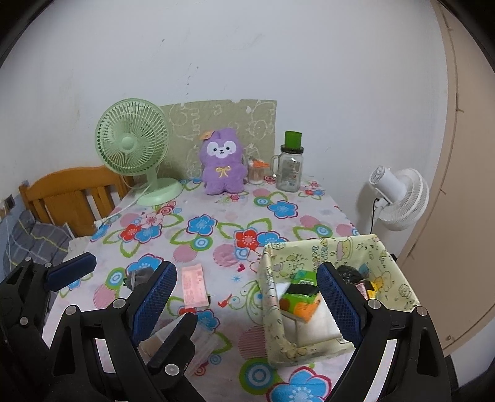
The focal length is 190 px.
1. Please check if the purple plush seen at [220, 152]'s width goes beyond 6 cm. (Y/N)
Y
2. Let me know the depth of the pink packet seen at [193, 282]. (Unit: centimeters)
30.8 cm.
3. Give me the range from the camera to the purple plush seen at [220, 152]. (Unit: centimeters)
Around 56.5 cm.
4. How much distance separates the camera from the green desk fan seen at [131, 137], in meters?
Close to 0.383 m.
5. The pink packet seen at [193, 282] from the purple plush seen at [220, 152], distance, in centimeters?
That's roughly 40.0 cm.
